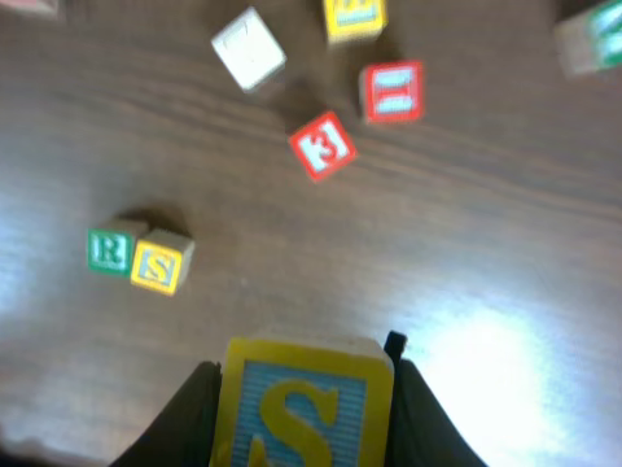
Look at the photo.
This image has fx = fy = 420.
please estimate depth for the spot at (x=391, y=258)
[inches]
11.9 in

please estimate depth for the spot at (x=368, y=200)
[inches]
11.5 in

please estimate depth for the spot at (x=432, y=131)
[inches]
11.0 in

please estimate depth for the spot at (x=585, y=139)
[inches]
11.0 in

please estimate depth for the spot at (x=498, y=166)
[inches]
11.2 in

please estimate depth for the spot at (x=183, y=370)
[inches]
12.9 in

